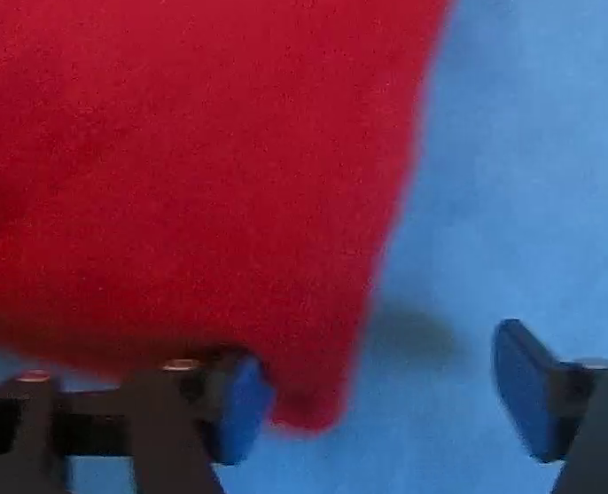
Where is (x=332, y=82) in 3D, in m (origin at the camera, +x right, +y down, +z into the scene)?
(0.008, -0.047, 0.183)

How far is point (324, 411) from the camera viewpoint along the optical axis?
0.472ft

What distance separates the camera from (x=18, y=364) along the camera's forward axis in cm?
14.6

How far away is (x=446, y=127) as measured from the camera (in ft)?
0.651

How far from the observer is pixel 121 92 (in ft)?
0.601

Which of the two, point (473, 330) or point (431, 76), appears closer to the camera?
point (473, 330)

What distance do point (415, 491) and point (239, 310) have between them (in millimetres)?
57

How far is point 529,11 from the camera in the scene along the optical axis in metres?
0.240

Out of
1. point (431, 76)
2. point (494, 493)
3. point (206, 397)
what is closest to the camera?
point (206, 397)

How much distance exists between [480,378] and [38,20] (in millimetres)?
177

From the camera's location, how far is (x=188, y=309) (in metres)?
0.147

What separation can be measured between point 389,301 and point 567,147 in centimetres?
8.4

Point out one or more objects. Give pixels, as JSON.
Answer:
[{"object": "garment", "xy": [164, 93]}]

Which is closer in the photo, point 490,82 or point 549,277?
point 549,277

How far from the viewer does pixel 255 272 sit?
0.497 ft

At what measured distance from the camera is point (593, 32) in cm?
23.2

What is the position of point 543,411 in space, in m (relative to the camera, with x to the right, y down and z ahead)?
(0.035, 0.025, 0.090)

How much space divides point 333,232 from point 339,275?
1.2 centimetres
